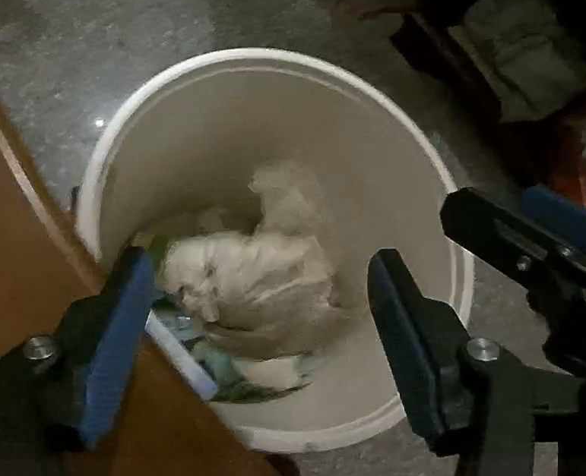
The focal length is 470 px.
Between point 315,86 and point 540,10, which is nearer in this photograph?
point 315,86

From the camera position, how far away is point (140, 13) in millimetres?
726

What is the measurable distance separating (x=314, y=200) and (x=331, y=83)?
137 mm

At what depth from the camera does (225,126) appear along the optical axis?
36.0cm

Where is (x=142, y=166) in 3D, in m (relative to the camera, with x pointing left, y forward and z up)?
(0.105, 0.313, 0.048)

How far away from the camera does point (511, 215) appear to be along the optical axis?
142 mm

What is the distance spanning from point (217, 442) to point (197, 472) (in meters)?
0.01

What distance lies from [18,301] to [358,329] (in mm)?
335

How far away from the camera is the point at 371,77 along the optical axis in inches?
35.27

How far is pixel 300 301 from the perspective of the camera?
43.6 cm

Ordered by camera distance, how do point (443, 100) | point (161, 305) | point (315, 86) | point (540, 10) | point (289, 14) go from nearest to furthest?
point (315, 86), point (161, 305), point (540, 10), point (289, 14), point (443, 100)

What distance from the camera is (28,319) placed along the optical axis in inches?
5.16

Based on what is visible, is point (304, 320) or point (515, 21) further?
point (515, 21)

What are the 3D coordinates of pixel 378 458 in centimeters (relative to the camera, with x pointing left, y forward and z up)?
(-13.1, 64.5, -33.7)

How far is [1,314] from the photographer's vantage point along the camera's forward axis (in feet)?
0.42

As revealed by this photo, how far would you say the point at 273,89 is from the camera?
34.0cm

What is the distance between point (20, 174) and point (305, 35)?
2.710 feet

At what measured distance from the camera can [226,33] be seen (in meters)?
0.79

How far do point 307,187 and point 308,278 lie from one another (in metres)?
0.09

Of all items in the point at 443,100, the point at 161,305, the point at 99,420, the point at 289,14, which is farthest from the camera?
the point at 443,100

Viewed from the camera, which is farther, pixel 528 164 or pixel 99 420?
pixel 528 164

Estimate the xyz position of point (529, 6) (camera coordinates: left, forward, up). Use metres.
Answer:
(-0.470, 0.740, 0.420)
